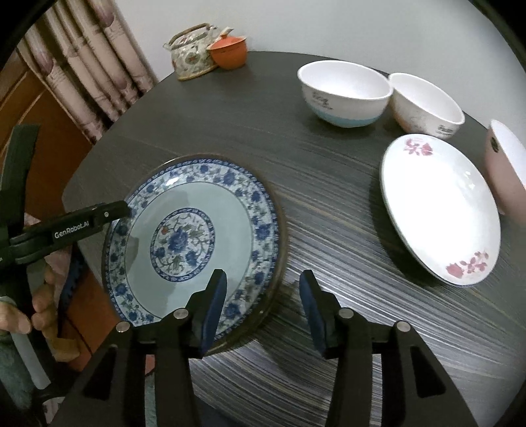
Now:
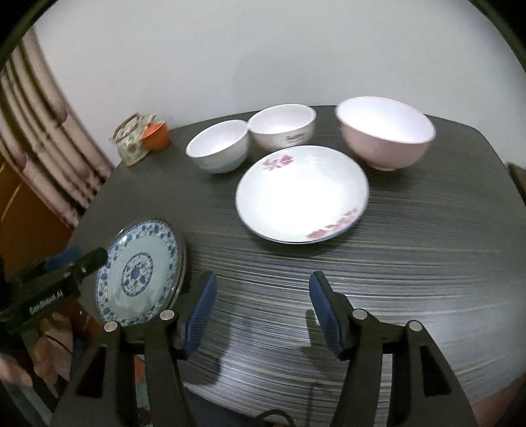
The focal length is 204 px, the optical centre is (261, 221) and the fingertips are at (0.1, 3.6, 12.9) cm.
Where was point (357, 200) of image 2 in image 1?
[488, 243]
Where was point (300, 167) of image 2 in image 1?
[439, 165]
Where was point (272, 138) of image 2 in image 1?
[424, 116]
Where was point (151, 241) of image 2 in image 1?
[215, 194]
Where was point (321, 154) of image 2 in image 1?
[460, 163]
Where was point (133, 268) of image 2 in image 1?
[175, 232]
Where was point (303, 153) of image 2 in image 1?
[444, 151]
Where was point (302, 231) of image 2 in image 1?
[440, 259]
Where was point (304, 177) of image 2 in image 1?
[442, 182]
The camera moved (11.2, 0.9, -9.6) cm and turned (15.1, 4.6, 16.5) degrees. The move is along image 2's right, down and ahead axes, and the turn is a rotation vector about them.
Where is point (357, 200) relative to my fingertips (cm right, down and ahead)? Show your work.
Same point in image 1: (488, 243)
Lens distortion: too large to triangulate
Depth by eye ≈ 21.7 cm
Right of the camera ≈ 11.1 cm
Down from the camera ≈ -2.4 cm
Offset = (right, down, depth) − fingertips = (11.1, -2.4, 21.7) − (0.1, 3.6, 12.9) = (11.0, -6.0, 8.8) cm
Would closing now pinch that exact spot? no
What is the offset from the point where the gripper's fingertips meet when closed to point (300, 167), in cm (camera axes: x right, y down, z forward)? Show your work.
Same point in image 1: (439, 165)
Lens distortion: too large to triangulate
Depth by eye ≈ 28.7 cm
Right of the camera ≈ 5.7 cm
Down from the camera ≈ -8.0 cm
Offset = (right, down, depth) − fingertips = (5.7, -8.0, 28.7) − (0.1, 3.6, 12.9) = (5.6, -11.6, 15.8) cm
Would closing now pinch that exact spot? no
